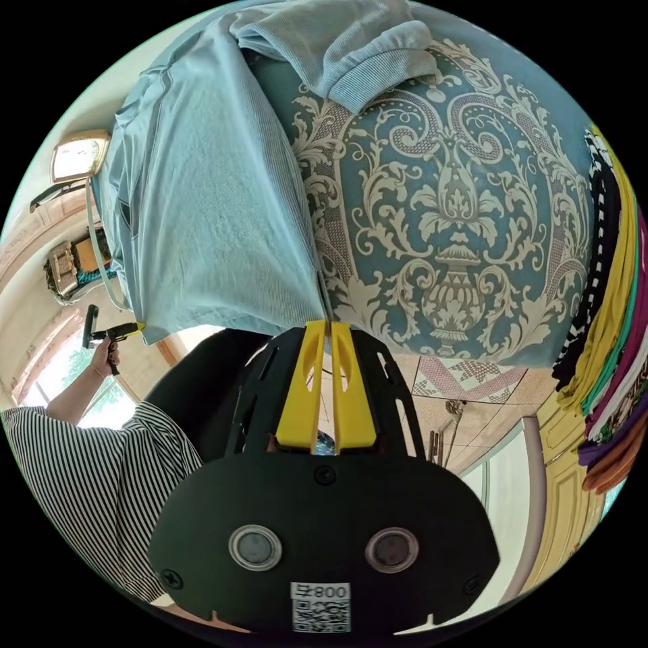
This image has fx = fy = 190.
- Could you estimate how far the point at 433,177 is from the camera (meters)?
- about 0.135 meters
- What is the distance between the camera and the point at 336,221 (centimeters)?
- about 20.0 centimeters
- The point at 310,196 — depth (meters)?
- about 0.195 meters
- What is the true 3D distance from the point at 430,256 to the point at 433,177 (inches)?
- about 3.4 inches
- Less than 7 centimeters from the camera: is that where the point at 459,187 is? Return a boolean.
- false
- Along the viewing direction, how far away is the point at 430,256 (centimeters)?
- about 18.0 centimeters
